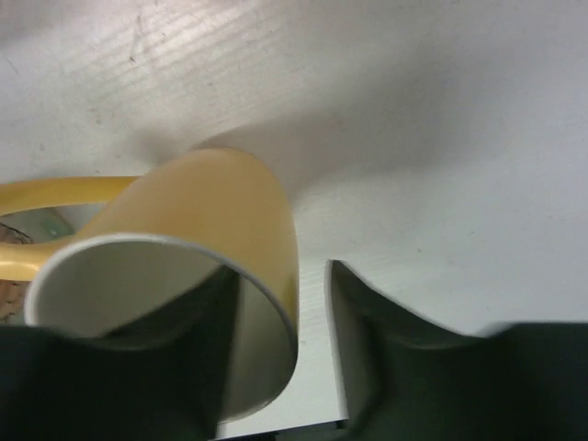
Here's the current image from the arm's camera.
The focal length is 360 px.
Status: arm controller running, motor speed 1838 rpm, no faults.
How far are you from the yellow mug at (211,211)? Measure from the fingertips. Use cm.
About 5.5cm
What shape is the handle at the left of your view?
It is a curved loop.
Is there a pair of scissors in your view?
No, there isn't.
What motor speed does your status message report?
1838 rpm
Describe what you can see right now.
A yellow mug with a pale inside lies on a light, scuffed surface, with dark, blurry gripper fingers in front of it at the bottom of the view.
